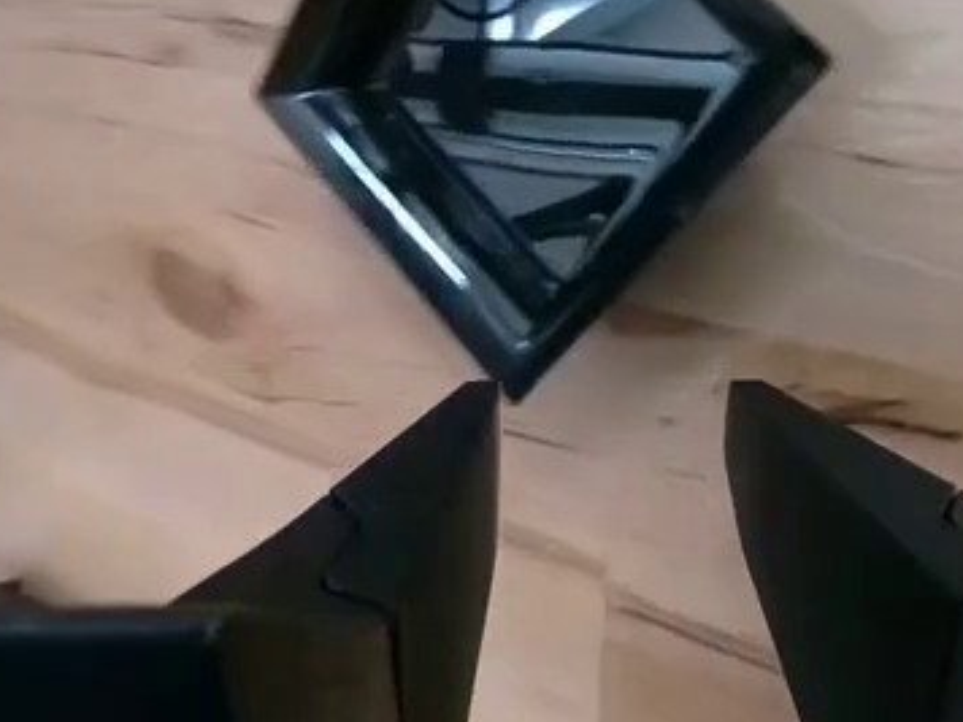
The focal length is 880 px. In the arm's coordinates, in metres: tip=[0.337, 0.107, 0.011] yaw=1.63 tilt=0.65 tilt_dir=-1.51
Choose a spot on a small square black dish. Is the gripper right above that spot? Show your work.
Small square black dish: at (534, 74)
Where the gripper would land: (696, 356)
Offset right in the image ≈ -0.021 m
Offset up in the image ≈ 0.038 m
Image right, in the arm's axes = (cos(yaw), sin(yaw)) = (cos(1.63), sin(1.63)) = (-0.059, 0.998)
Image up, in the arm's axes = (-sin(yaw), cos(yaw)) = (-0.998, -0.059)
Move = offset right * image right + offset up * image up = -0.021 * (-0.059, 0.998) + 0.038 * (-0.998, -0.059) = (-0.037, -0.023) m
New position = tip + move = (0.337, 0.107) + (-0.037, -0.023) = (0.300, 0.084) m
Distance to move = sqrt((-0.037)^2 + (-0.023)^2) = 0.044 m
Lined up (within 0.02 m)? 0.044 >= 0.02, so no
